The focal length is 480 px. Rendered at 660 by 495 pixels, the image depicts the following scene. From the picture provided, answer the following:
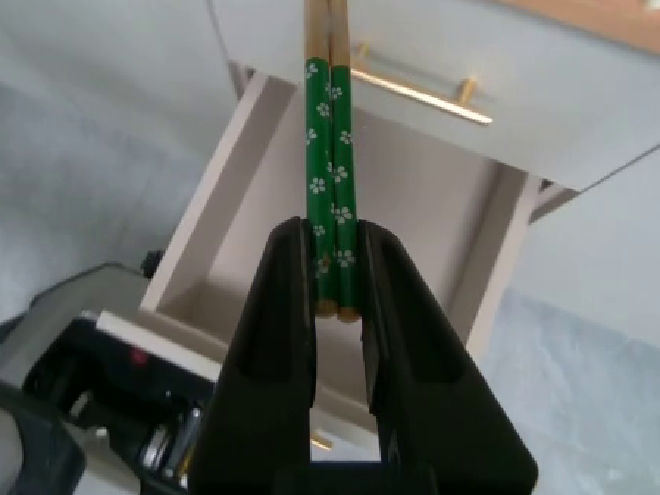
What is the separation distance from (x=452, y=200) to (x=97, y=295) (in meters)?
0.600

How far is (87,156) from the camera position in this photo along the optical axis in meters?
1.070

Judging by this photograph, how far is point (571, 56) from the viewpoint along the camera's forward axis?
353 mm

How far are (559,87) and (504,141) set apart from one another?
10.4 cm

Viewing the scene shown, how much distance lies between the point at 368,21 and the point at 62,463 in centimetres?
38.4

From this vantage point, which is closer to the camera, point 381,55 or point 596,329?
point 381,55

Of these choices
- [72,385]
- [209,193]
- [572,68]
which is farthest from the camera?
[72,385]

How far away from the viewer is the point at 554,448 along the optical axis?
1.036 metres

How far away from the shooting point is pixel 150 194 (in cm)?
105.3

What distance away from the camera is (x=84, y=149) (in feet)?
3.520

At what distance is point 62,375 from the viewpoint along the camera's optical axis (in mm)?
788

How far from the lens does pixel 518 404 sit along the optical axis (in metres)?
1.043

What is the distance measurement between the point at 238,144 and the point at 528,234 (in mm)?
415

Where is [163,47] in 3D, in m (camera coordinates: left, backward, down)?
(0.193, -0.552, -0.233)

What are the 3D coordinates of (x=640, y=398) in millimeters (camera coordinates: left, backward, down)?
(-641, -1045, 315)

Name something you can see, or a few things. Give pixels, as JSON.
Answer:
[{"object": "chopsticks", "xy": [325, 118]}]

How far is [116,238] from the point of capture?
1038 mm
